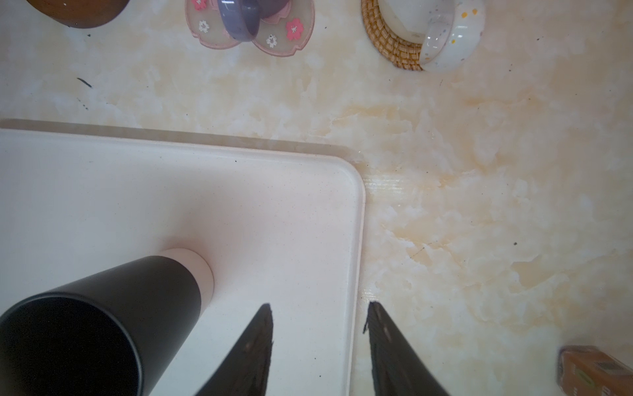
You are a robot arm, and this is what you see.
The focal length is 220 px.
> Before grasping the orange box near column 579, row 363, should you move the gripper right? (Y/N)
Y
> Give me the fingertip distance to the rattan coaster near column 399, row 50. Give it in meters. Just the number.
0.214
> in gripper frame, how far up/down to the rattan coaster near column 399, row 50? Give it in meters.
0.105 up
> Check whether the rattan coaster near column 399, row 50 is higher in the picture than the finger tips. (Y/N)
Y
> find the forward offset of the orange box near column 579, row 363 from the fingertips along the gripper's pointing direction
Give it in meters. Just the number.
0.057
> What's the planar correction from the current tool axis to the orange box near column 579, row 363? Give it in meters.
0.242 right and 0.138 down
